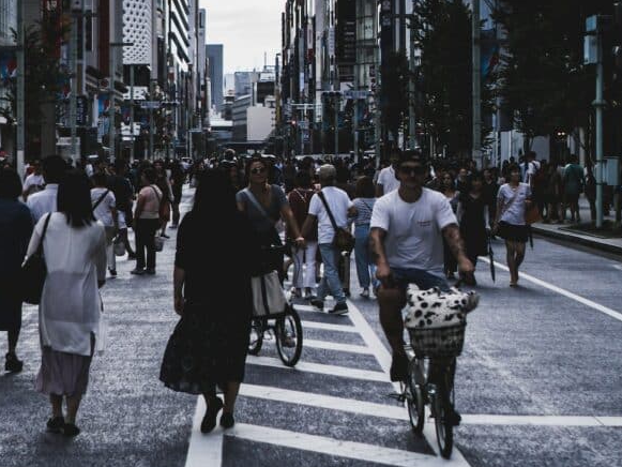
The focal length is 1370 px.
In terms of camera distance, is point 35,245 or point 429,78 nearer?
point 35,245

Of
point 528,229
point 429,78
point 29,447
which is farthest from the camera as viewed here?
point 429,78

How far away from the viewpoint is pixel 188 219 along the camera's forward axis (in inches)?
353

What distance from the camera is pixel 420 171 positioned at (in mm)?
9020

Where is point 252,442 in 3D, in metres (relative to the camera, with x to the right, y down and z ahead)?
(-0.37, 1.32, 8.63)

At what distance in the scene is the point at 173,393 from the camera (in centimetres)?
1064

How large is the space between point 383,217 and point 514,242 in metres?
11.6

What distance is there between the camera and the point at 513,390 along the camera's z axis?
10.9 metres

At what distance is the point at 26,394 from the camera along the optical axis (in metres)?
10.5

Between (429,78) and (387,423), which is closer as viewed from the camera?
(387,423)

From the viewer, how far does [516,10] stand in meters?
44.6

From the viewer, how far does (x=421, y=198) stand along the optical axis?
9.10 metres

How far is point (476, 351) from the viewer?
43.4ft

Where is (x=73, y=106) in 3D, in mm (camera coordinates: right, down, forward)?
(-9721, -5192, 55856)

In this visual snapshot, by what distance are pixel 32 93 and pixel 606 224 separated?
30803mm

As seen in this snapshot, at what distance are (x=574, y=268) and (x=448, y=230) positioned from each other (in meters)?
15.8

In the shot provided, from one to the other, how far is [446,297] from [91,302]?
239 centimetres

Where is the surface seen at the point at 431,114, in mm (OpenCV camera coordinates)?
(5501, -5434, 62856)

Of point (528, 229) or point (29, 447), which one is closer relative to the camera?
point (29, 447)

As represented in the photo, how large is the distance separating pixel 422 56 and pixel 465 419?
5673 cm

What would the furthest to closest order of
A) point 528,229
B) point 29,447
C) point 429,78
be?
point 429,78 → point 528,229 → point 29,447

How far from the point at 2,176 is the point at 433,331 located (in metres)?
4.96

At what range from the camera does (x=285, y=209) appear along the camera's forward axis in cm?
1426
